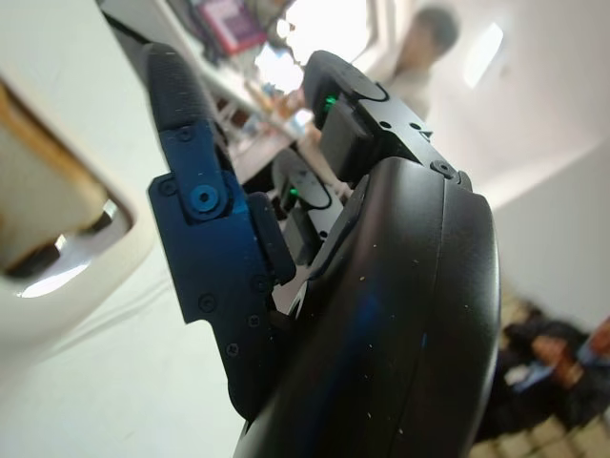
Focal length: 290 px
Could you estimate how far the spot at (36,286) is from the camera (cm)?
11.3 cm
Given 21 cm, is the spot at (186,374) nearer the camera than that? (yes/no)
no
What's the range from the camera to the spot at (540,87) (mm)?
2336 mm
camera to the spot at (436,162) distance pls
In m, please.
0.084 m
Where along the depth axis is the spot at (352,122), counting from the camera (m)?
0.093 m
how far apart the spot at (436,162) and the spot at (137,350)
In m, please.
0.328 m
